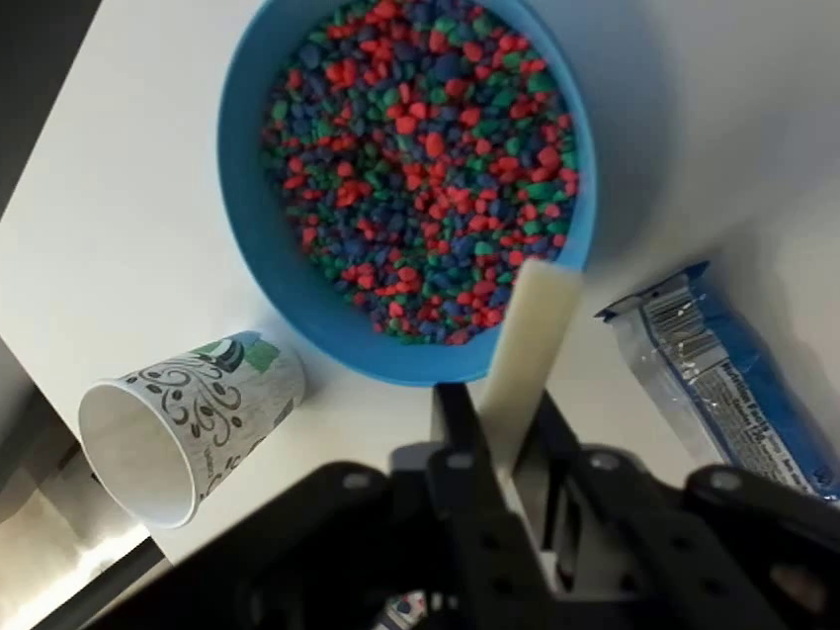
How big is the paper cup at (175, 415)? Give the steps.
True size ≈ 12.4 cm
Edges: (106, 489), (254, 333)
Size in pixels = √((254 − 106)² + (489 − 333)²) = 215 px
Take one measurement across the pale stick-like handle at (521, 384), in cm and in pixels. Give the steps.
True size ≈ 1.1 cm
Edges: (489, 375), (543, 390)
Size in pixels = √((543 − 489)² + (390 − 375)²) = 56 px
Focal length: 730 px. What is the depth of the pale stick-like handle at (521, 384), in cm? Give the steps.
Distance = focal length × true size ÷ size in pixels = 730 × 1.1 ÷ 56 = 14.3 cm
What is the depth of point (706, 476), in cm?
12.3
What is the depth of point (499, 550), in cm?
9.6
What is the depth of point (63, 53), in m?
0.839
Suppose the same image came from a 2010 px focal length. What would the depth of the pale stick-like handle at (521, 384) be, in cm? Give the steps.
Distance = focal length × true size ÷ size in pixels = 2010 × 1.1 ÷ 56 = 39.5 cm
